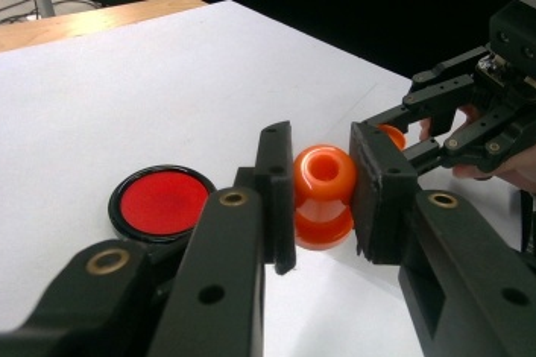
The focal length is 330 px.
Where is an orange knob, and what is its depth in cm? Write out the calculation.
Pixel: (322, 164)
Edge pixels: (324, 144), (327, 248)
Size in pixels = sqrt((327 - 324)^2 + (248 - 144)^2) = 104 px
True size ≈ 3.3 cm
Depth = focal length * true size / size in pixels = 330 * 3.3 / 104 = 10.5 cm
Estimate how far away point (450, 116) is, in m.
0.241
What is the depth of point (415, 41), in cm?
67.1
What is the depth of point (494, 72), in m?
0.210
